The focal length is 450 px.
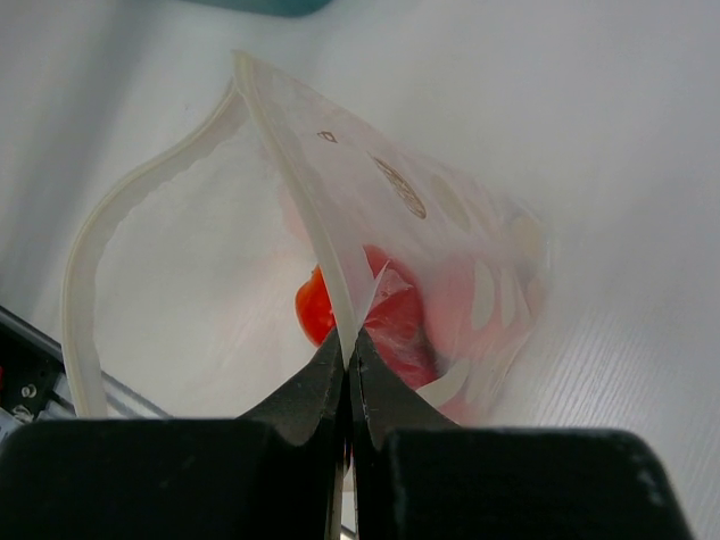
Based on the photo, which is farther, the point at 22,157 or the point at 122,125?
the point at 22,157

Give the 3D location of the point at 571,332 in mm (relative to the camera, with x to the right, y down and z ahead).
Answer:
(151, 45, 317)

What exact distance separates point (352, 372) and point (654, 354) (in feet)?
0.94

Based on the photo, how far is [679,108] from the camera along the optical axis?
0.31m

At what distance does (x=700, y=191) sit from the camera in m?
0.30

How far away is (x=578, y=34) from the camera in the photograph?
336 millimetres

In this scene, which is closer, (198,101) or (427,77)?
(427,77)

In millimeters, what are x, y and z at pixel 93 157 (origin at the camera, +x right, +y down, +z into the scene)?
(-279, -118, 463)

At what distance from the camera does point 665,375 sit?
0.975ft

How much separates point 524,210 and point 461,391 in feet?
0.47

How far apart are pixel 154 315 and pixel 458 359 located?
11.56 inches

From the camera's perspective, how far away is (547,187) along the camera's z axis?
0.33 metres

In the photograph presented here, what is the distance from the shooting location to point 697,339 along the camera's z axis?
29.4 cm

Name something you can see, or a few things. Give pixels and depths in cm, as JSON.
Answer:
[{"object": "bag", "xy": [450, 224], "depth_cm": 32.0}]

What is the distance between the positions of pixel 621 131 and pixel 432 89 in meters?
0.14

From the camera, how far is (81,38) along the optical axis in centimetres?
48.6

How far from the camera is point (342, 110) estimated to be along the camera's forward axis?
0.39 meters

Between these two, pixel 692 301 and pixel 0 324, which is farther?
pixel 0 324
